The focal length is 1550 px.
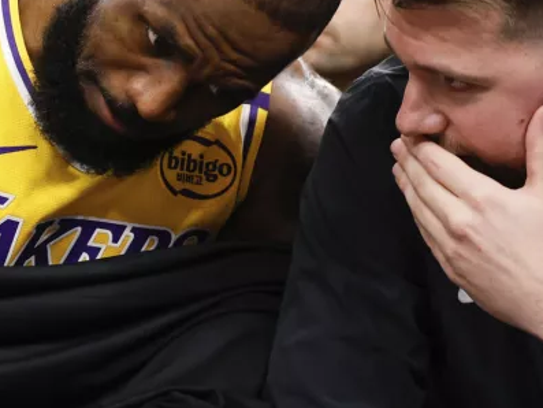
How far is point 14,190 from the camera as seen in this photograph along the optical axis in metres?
2.48

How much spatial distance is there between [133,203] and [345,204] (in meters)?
0.39

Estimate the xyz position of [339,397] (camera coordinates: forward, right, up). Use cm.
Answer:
(234, 10, -29)

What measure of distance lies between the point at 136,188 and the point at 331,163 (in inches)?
13.8

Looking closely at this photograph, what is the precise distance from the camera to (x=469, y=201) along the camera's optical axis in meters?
2.19

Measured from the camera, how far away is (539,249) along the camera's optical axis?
2150mm

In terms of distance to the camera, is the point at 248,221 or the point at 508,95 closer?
the point at 508,95

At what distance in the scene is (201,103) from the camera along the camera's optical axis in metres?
2.45

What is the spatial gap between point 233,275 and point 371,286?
0.93 ft

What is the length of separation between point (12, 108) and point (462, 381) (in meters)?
0.83

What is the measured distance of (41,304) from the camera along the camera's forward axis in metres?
2.45

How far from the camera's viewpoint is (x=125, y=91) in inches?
95.6

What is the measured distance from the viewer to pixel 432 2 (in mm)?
2190

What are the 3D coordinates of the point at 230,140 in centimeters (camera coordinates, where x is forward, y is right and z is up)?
(265, -7, 11)

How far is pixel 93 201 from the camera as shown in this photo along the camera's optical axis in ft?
8.42

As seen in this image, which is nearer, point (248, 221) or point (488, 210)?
point (488, 210)

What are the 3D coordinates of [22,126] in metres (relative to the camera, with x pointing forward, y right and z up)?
(2.47, -0.40, 0.12)

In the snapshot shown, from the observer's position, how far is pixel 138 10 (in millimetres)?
2412

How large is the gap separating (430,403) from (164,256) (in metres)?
0.49

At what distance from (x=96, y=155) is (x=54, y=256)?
201 mm
